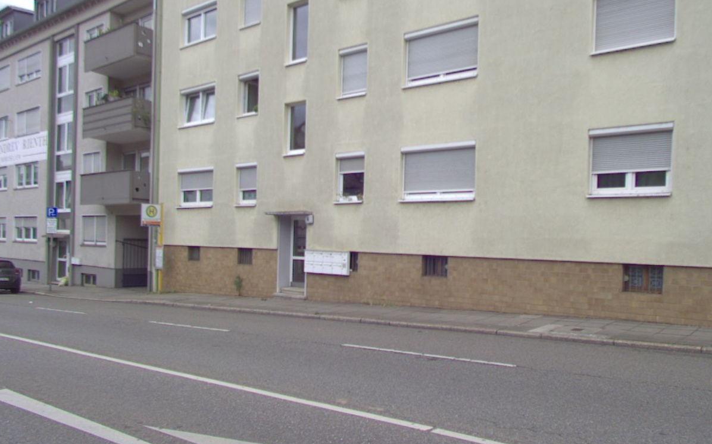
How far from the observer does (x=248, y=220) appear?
1954 cm

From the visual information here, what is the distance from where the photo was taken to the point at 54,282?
97.1ft

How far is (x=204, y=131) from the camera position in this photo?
21.2m

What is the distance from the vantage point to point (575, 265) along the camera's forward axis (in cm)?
1242

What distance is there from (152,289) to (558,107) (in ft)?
55.3

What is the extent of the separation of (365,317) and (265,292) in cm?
577

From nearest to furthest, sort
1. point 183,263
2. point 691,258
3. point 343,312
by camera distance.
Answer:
point 691,258
point 343,312
point 183,263

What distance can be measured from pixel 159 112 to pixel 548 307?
16781 millimetres

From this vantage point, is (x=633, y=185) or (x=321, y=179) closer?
(x=633, y=185)

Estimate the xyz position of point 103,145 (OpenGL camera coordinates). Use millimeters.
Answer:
(-10894, 3232, -26156)

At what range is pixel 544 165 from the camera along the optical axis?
12.9 meters

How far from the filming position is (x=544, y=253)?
12854 mm

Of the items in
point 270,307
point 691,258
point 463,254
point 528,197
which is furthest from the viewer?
point 270,307

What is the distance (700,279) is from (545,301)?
308 cm

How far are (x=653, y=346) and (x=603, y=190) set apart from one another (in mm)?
3920

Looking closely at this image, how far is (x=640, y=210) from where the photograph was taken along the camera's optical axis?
11.6m

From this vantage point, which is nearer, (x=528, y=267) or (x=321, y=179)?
(x=528, y=267)

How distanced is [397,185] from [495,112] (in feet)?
10.5

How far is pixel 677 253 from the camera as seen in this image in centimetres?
1113

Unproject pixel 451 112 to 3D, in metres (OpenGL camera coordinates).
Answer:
(2.35, 2.59, -14.53)

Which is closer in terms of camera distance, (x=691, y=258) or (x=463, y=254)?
(x=691, y=258)

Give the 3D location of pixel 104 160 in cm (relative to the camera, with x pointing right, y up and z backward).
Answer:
(-1090, 257, -2615)

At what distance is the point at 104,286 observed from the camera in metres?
25.8
